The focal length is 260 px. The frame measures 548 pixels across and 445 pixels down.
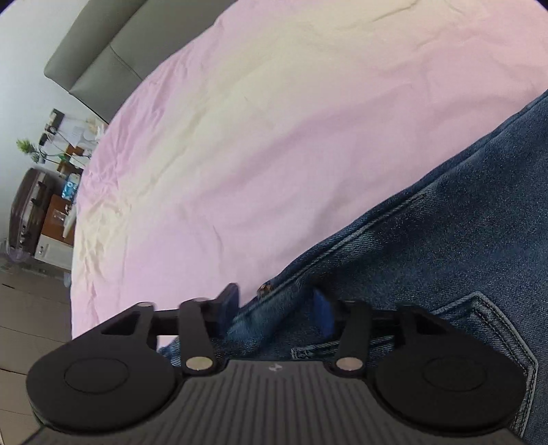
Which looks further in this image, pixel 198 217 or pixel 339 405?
pixel 198 217

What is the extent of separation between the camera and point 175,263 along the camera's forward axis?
0.276m

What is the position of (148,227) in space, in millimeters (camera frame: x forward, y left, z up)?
(342, 184, 4)

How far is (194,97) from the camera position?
400 mm

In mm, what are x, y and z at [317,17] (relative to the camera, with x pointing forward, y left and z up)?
(293, -68, 334)

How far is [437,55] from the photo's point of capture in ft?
0.565

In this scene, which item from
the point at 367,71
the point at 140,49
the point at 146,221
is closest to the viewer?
the point at 367,71

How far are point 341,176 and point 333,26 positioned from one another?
259 millimetres

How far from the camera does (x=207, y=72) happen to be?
40.7cm

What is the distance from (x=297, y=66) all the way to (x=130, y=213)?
35.2 centimetres

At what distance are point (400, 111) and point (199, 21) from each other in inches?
34.93

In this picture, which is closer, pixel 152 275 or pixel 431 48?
pixel 431 48

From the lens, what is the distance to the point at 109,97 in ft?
2.812

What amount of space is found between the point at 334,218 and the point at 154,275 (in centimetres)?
23.2

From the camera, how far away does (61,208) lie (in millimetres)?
1113

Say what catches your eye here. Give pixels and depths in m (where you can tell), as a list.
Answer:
- dark suitcase [23, 211]
- grey padded headboard [103, 50]: 0.689 m
- cluttered bedside table [64, 161]: 1.135 m
- pink bed sheet [274, 137]

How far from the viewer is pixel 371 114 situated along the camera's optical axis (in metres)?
0.198

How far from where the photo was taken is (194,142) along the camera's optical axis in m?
0.350
